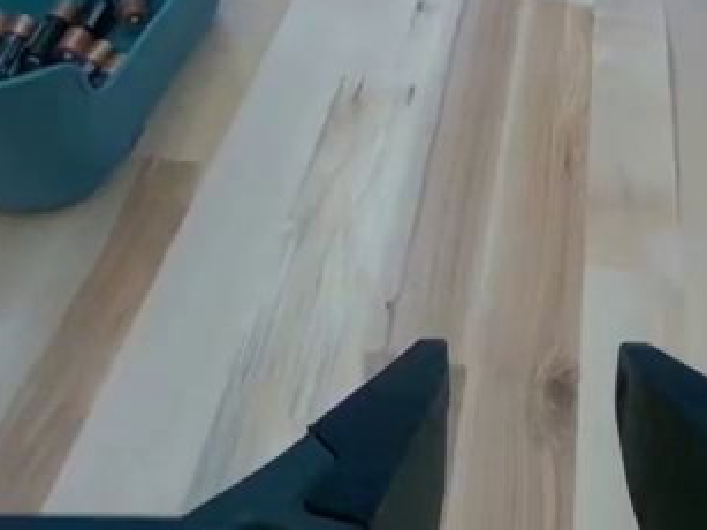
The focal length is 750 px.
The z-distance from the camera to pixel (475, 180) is 35 cm.
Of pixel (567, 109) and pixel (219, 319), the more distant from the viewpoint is pixel (567, 109).
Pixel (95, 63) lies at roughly 39 cm from the camera.
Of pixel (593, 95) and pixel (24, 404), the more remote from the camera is pixel (593, 95).
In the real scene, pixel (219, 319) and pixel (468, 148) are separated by 14 cm, point to point.
